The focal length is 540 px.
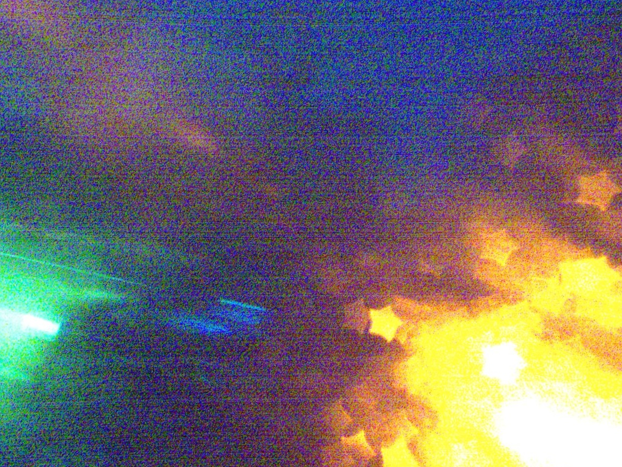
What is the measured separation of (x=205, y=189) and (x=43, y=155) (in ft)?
80.7

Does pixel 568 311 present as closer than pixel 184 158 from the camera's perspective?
Yes

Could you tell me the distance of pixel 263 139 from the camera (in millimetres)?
35308

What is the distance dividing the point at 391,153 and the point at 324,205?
5376mm

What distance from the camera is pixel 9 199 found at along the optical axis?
144 feet

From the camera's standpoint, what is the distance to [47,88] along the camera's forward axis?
5155cm

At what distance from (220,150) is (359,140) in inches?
534

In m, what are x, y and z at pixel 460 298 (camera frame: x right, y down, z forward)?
(0.58, 0.24, 2.09)

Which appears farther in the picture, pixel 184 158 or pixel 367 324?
pixel 184 158

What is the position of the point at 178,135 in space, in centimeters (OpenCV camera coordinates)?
(-1093, -783, 4483)

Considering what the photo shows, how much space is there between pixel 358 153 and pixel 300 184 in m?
3.91

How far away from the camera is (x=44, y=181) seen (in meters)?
52.1

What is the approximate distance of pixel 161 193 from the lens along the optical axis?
1409 inches

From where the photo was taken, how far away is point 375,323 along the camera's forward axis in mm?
3709

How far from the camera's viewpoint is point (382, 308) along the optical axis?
3666 mm

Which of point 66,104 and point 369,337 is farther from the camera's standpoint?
point 66,104

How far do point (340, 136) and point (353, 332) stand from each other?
2799 centimetres

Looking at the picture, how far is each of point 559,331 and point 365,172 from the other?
29120 mm

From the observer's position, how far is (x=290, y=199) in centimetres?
3500

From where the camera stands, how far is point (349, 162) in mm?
30837

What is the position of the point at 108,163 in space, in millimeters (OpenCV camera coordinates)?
(-16516, -5468, 43936)

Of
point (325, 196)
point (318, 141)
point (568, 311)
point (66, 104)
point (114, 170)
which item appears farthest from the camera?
point (66, 104)

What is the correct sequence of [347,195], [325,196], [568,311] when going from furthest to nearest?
[347,195] > [325,196] > [568,311]
